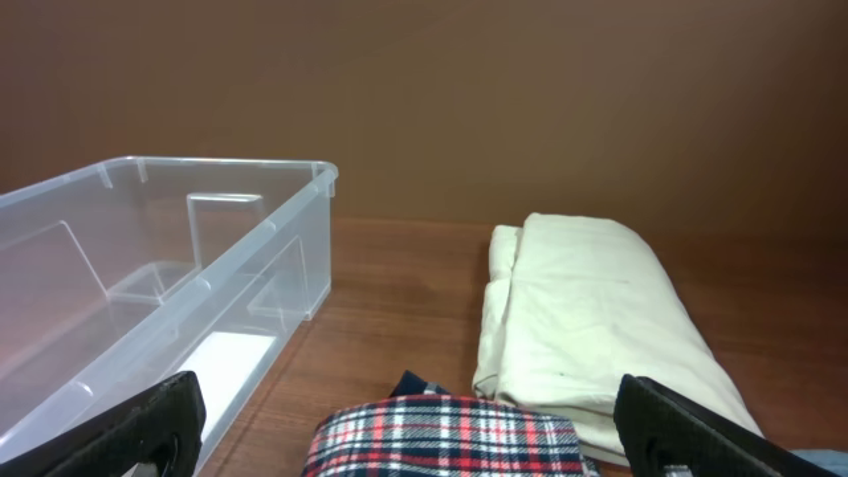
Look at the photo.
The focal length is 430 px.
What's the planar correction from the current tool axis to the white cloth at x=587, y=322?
5.3 inches to the right; 5.4 inches down

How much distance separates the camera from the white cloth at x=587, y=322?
13.8 inches

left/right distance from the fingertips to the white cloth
5.3 inches to the right

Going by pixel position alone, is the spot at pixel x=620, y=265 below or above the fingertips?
above

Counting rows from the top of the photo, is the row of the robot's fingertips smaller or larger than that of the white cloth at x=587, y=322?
larger

